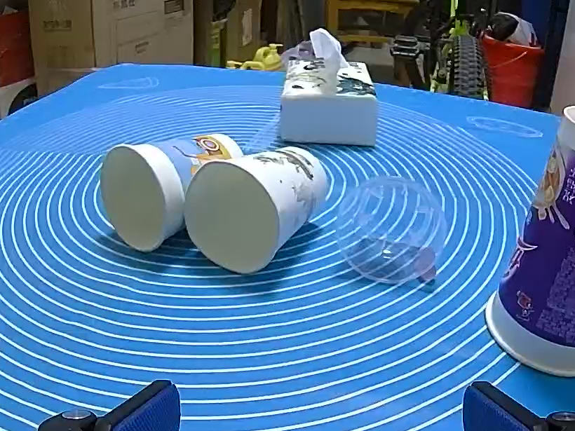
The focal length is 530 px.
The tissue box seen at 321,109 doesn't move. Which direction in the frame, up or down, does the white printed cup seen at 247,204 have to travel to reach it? up
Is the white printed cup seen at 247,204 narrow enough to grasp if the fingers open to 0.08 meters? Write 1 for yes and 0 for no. 1
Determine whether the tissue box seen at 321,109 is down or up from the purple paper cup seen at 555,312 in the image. up
